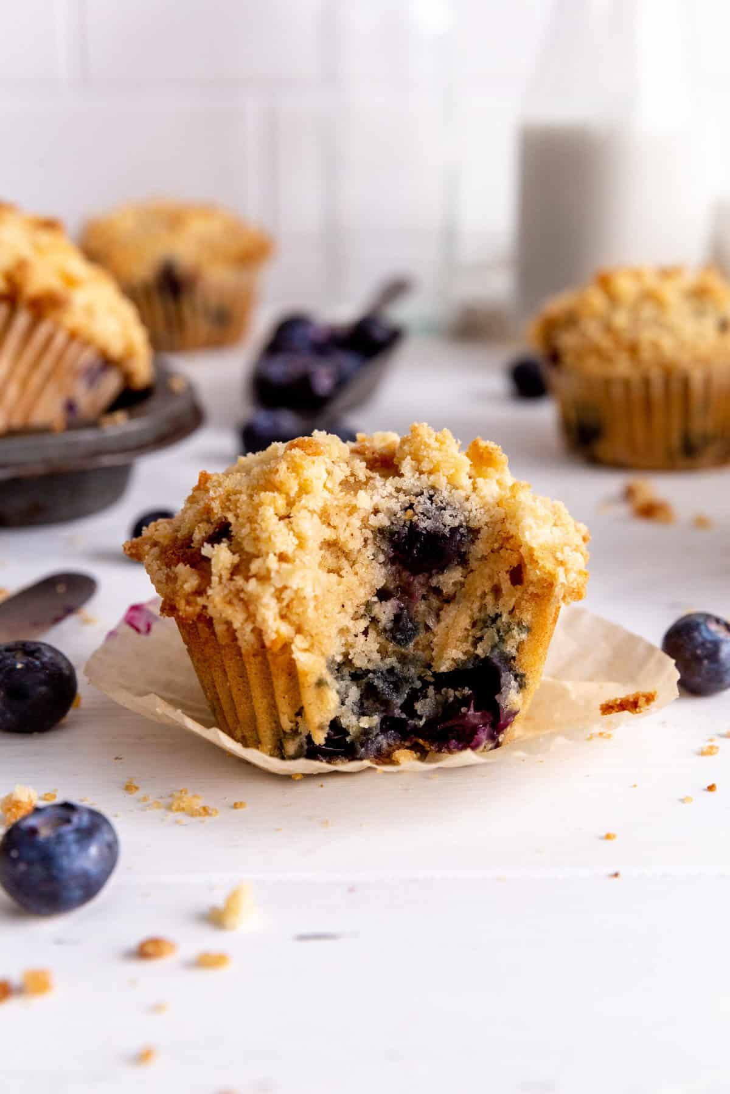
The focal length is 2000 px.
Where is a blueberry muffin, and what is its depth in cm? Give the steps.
Location: (368, 595)
Endpoints: (157, 592), (581, 595)
Size in the image = sqrt((581 - 157)^2 + (595 - 592)^2) = 424 px
Actual size: about 7.4 cm
Depth = focal length * actual size / size in the image = 2000 * 7.4 / 424 = 34.9 cm
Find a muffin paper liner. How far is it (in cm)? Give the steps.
Location: (554, 705)
Endpoints: (90, 678), (676, 687)
Size in the image = sqrt((676 - 90)^2 + (687 - 678)^2) = 586 px
Actual size: about 11.0 cm
Depth = focal length * actual size / size in the image = 2000 * 11.0 / 586 = 37.5 cm
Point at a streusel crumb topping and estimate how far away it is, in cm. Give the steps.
Location: (335, 526)
Endpoints: (131, 556), (558, 503)
Size in the image = sqrt((558 - 131)^2 + (556 - 503)^2) = 430 px
Actual size: about 7.5 cm
Depth = focal length * actual size / size in the image = 2000 * 7.5 / 430 = 34.9 cm
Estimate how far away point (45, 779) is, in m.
0.355
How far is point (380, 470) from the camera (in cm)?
35.8
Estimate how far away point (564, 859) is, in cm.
32.8
